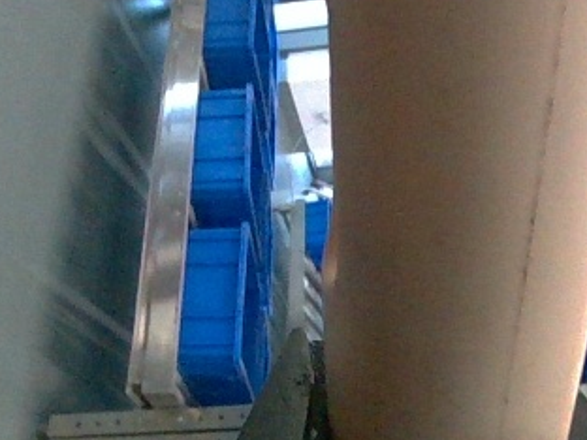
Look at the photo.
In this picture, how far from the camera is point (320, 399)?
80 mm.
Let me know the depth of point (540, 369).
69 mm.
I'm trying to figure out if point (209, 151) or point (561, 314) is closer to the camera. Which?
Point (561, 314).
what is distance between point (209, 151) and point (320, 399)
1894 mm.
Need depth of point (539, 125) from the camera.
61 mm.
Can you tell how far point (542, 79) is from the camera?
59 mm.
